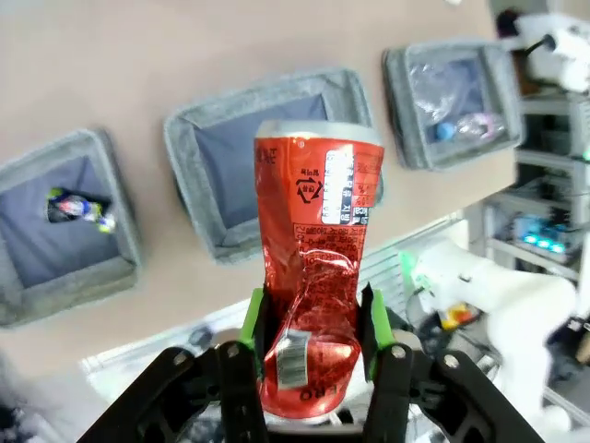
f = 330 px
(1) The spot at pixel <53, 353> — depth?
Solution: 0.459 meters
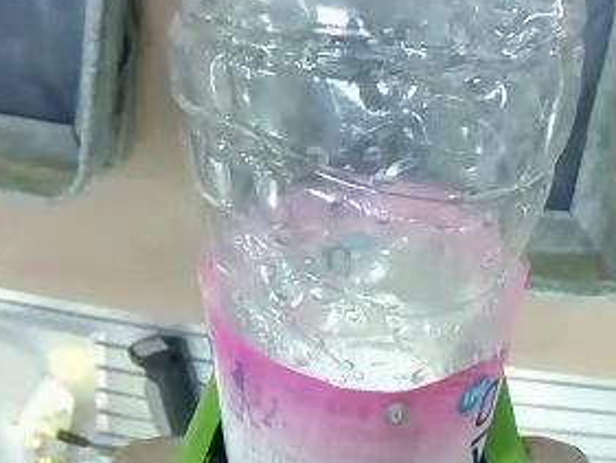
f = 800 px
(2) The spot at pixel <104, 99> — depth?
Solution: 0.510 meters
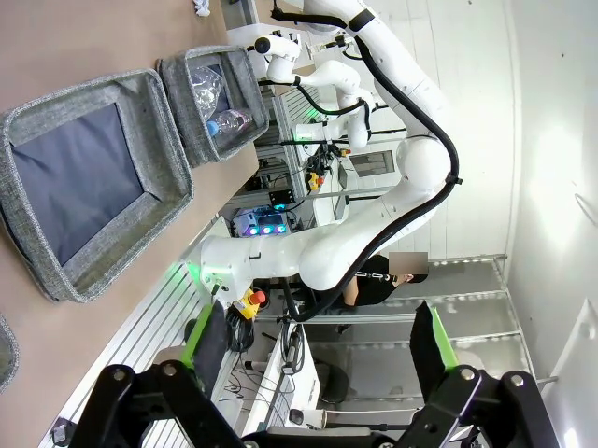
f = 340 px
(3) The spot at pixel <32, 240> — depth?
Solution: 0.265 meters
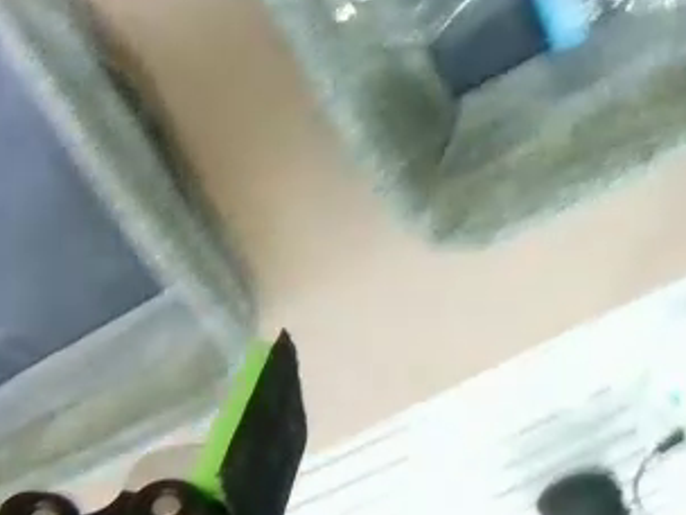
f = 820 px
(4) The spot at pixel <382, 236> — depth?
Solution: 0.408 meters
